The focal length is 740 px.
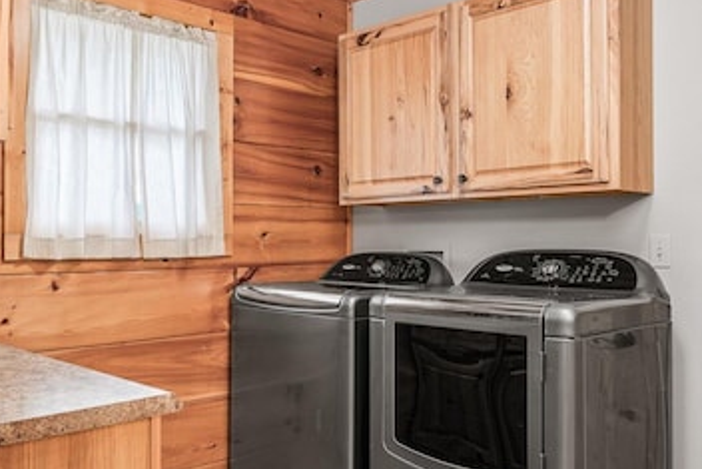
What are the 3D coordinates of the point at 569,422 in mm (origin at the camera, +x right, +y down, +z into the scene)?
(595, 516, 2092)

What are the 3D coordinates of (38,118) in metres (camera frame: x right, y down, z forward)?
(-1.08, -0.40, 2.47)

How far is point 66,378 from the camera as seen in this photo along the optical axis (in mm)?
1439

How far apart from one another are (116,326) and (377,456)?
3.51ft

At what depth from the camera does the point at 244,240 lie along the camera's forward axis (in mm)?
3165

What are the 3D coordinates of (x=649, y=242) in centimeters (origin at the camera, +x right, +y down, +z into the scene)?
(104, 3, 272)

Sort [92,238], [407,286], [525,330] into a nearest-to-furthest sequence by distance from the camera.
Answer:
[525,330] < [92,238] < [407,286]

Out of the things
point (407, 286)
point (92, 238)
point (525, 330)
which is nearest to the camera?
point (525, 330)

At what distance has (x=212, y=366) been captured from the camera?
3055mm

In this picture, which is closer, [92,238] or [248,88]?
[92,238]

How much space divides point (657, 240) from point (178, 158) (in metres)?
1.78

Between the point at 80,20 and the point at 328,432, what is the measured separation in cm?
173

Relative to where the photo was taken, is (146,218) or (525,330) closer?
(525,330)

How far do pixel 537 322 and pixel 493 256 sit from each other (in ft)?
2.94

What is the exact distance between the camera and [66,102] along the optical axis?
255 cm

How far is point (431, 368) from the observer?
242 cm

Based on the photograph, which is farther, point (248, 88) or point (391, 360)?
point (248, 88)

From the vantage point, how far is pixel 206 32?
9.85ft

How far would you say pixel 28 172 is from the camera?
2.46m

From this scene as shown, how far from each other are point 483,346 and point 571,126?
832 millimetres

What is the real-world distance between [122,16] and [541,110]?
5.11 ft

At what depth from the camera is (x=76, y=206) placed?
2568 millimetres

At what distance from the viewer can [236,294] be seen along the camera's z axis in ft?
10.0
